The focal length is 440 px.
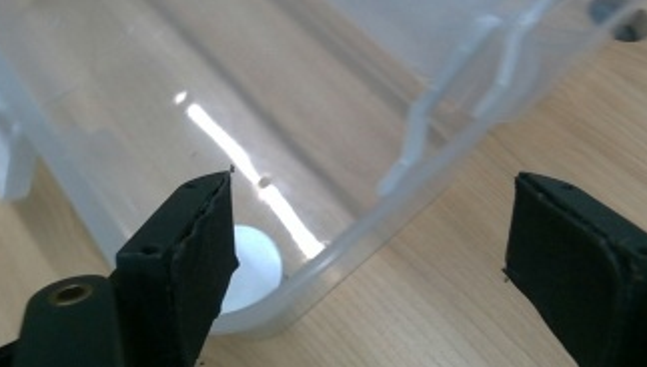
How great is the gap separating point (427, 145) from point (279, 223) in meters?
0.107

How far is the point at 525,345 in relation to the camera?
226 mm

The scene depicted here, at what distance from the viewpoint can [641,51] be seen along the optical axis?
0.315m

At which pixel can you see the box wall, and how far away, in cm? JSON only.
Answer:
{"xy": [361, 53], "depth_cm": 31.1}

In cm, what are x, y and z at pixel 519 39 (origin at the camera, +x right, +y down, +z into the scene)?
(14.5, -10.7, 31.5)

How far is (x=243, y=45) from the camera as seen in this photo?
31.4 cm

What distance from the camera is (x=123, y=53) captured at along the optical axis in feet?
1.015

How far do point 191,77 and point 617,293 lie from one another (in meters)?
0.285

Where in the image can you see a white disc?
[255, 257]

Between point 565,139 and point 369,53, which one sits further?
point 369,53

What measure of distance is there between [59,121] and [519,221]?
0.289 m

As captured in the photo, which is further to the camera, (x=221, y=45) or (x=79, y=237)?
(x=221, y=45)

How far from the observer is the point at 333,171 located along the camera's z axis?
0.881 ft

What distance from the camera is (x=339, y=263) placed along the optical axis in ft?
0.797

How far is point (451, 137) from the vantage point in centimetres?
28.1

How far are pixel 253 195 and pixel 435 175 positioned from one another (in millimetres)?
112

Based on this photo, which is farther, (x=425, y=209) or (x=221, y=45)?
(x=221, y=45)

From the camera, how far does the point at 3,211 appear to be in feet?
0.839

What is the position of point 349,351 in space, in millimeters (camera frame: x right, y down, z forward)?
(13, 86, 224)
